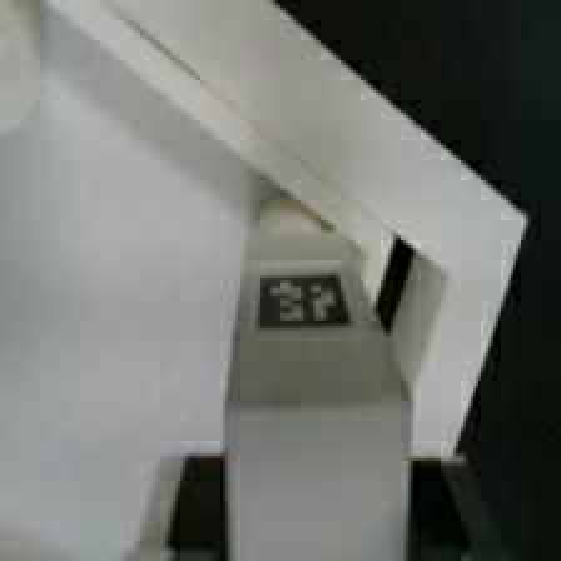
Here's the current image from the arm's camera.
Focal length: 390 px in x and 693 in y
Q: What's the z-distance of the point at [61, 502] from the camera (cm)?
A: 17.3 cm.
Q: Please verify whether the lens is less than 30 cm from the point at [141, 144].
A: Yes.
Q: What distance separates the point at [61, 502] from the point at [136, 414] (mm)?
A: 41 mm.
